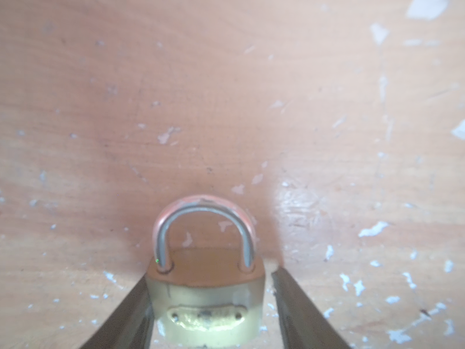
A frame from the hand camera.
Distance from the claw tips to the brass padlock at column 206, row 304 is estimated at 2 centimetres.
